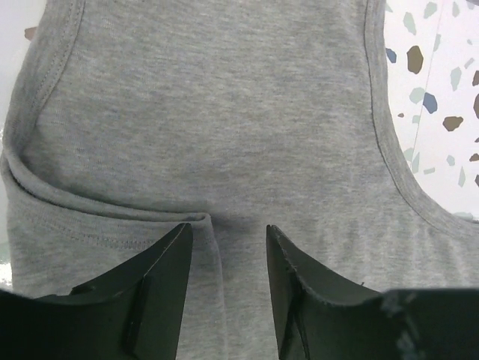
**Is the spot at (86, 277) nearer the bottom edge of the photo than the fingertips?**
Yes.

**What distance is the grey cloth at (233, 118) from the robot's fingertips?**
6.5 cm.

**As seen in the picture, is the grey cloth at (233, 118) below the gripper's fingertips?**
No.

